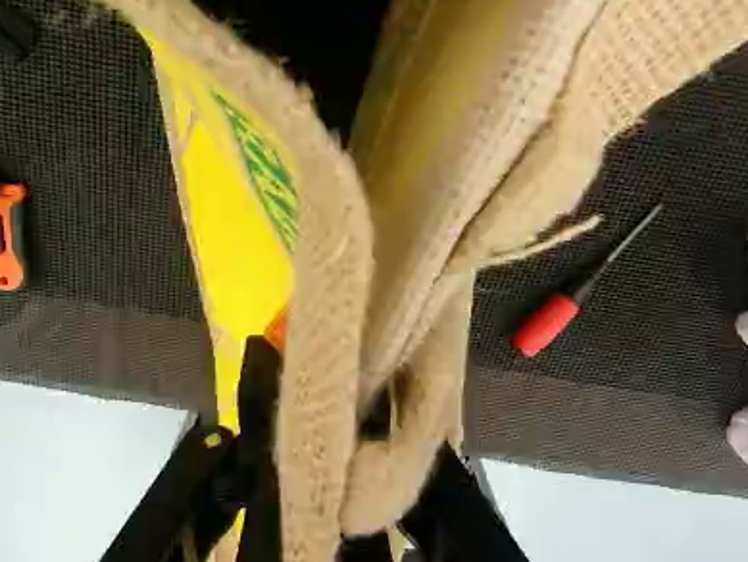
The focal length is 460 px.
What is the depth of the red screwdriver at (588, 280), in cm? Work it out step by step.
True size ≈ 17.7 cm
Edges: (519, 350), (663, 206)
Apparent size = √((663 - 519)² + (350 - 206)²) = 204 px
Depth = focal length × true size / apparent size = 460 × 17.7 / 204 = 39.9 cm
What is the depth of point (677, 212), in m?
0.397
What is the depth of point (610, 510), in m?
1.407
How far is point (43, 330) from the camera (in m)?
0.480
